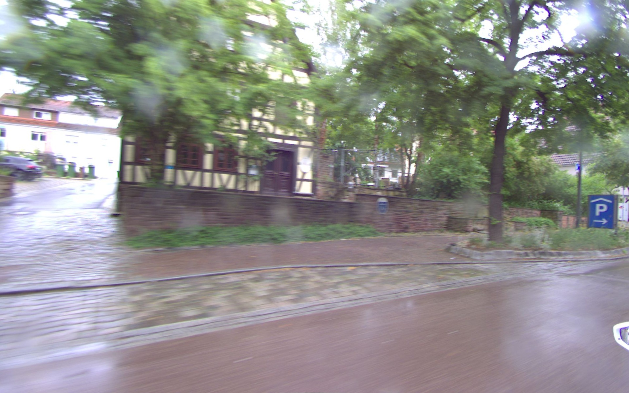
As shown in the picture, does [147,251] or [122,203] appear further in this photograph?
[122,203]

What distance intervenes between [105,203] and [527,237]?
50.7 ft

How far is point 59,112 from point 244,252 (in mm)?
45966

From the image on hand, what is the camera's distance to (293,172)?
51.3 ft

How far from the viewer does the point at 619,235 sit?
11269 mm

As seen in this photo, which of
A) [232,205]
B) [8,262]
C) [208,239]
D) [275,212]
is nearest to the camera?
[8,262]

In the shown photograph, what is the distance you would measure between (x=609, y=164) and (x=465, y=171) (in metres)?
6.10

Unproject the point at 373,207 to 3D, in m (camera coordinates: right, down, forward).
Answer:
(2.25, 0.33, 12.76)

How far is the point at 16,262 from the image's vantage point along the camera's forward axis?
6.14m

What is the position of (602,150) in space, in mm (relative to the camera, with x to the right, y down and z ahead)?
(12303, -2011, 13877)

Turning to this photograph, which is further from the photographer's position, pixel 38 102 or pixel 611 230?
pixel 611 230

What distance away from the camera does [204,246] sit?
26.5 ft

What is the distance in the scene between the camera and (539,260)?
8501 mm

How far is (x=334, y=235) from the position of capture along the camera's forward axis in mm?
10668

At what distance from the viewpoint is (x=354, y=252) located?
8.35 metres

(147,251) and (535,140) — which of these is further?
(535,140)

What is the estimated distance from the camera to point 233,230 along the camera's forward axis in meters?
9.45

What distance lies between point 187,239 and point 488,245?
27.0 feet

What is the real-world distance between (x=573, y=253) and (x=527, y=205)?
423 inches

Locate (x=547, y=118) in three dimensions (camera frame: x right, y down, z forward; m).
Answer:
(8.20, -2.73, 11.44)

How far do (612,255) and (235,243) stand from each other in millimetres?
10865

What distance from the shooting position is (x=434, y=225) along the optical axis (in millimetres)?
14501

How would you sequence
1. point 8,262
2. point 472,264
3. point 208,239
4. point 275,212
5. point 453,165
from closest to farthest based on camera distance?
point 8,262 → point 472,264 → point 208,239 → point 275,212 → point 453,165
